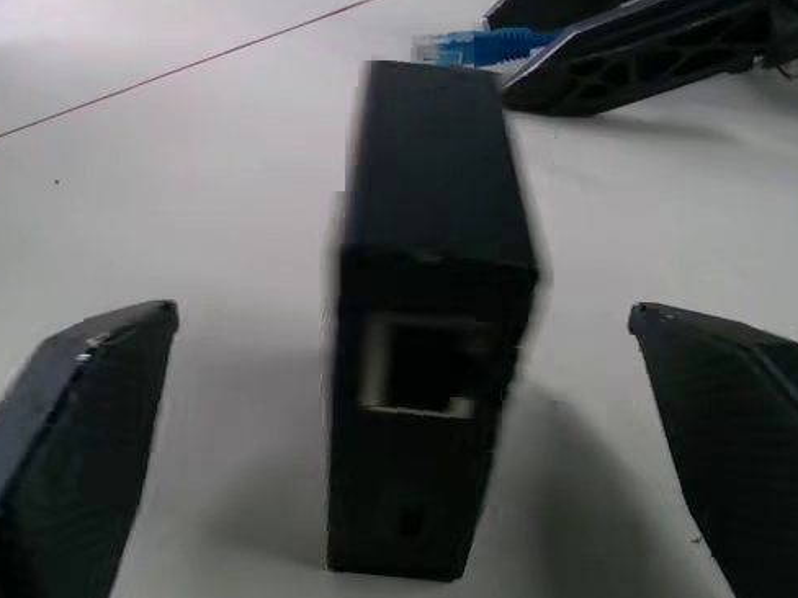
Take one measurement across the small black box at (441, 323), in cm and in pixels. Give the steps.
Real size ≈ 2.1 cm
Opposite edges: (333, 312), (525, 332)
Size in pixels = √((525 − 333)² + (332 − 312)²) = 193 px
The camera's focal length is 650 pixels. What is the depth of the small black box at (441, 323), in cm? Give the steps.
Distance from the camera = focal length × real size / size in pixels = 650 × 2.1 / 193 = 7.1 cm
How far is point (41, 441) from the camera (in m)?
0.06
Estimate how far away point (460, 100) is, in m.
0.10
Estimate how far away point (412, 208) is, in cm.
7.2
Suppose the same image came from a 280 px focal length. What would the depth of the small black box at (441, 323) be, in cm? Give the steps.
Distance from the camera = focal length × real size / size in pixels = 280 × 2.1 / 193 = 3.0 cm
